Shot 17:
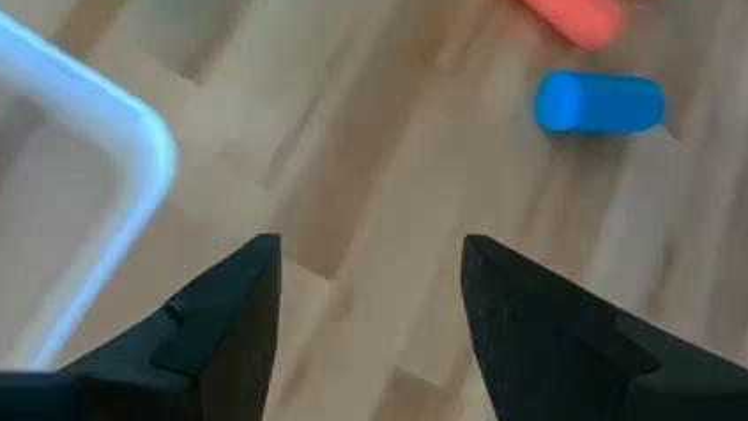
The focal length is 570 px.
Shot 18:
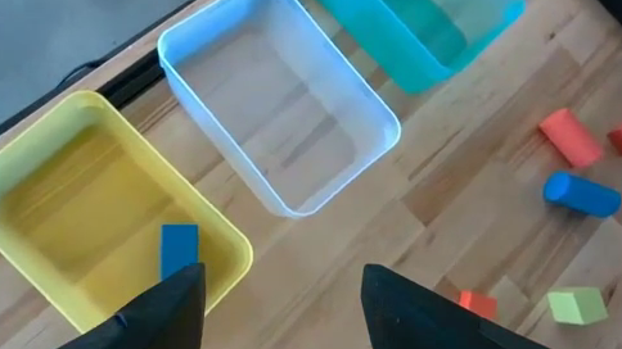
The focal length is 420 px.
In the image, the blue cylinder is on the right.
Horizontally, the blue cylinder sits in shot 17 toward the right.
